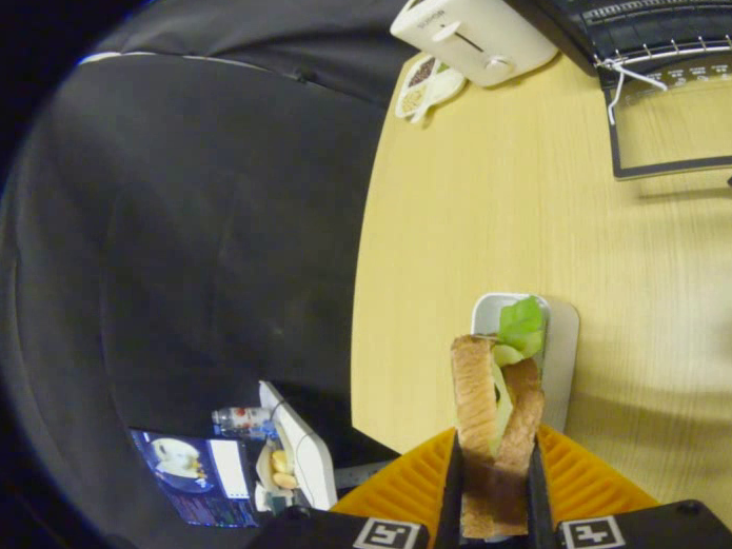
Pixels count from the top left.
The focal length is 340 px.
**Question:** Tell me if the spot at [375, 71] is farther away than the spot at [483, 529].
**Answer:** yes

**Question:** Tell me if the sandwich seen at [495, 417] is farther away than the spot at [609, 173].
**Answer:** no

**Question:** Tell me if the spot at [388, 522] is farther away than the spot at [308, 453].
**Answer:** no

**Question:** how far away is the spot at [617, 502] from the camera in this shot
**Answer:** 2.2 inches

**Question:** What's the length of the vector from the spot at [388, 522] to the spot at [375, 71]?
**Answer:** 35.9 inches

